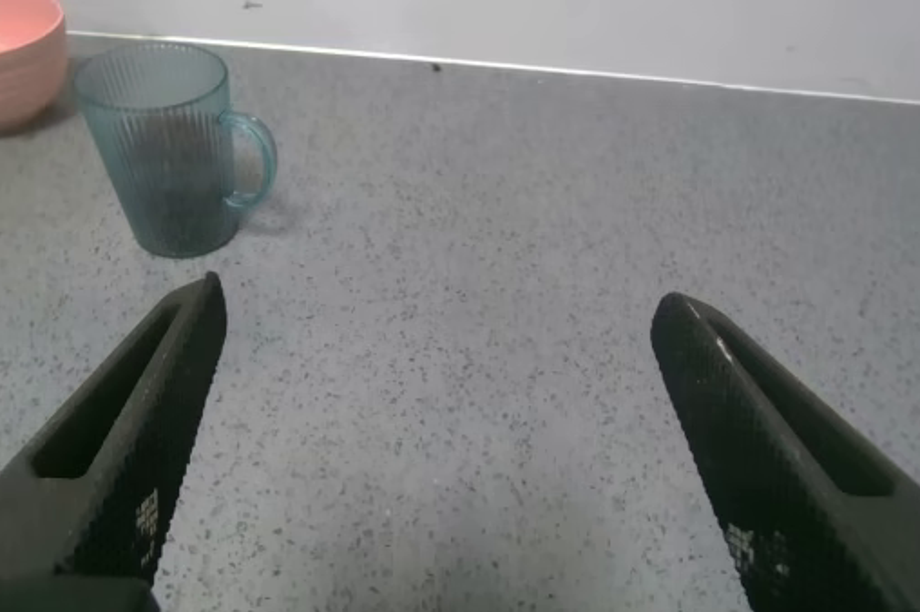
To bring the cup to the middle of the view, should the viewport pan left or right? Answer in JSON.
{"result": "left"}
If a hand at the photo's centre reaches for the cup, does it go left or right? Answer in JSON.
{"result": "left"}
